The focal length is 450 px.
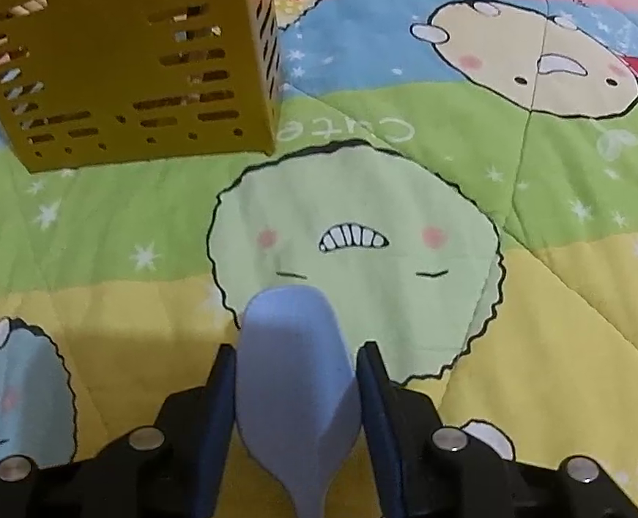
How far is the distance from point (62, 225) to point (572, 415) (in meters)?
0.23

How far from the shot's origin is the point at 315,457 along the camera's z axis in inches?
3.90

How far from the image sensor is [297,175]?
19.5cm

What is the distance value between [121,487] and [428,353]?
107 millimetres

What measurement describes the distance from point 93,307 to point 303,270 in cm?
8.5

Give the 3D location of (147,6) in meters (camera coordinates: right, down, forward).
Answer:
(-0.069, -0.102, 0.153)

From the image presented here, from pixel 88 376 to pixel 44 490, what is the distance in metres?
0.09

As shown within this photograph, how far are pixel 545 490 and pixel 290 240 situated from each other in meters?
0.13

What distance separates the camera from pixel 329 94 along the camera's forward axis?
23.3 centimetres

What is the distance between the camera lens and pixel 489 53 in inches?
9.69

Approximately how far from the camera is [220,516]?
118mm

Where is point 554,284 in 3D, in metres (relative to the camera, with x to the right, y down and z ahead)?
(0.089, 0.011, 0.154)

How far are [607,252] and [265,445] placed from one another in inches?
5.89

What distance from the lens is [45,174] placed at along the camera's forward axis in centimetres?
21.7

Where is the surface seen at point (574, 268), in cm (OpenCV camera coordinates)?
(10.0, 0.5, 15.6)

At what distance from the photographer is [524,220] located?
173 mm

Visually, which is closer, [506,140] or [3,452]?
[3,452]

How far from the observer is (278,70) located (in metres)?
0.23

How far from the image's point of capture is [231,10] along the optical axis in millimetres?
157

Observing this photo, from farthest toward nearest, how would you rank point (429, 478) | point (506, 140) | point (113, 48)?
1. point (506, 140)
2. point (113, 48)
3. point (429, 478)

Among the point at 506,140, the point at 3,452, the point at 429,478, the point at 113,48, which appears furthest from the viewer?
the point at 506,140

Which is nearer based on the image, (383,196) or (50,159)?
(383,196)

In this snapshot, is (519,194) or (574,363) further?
(519,194)
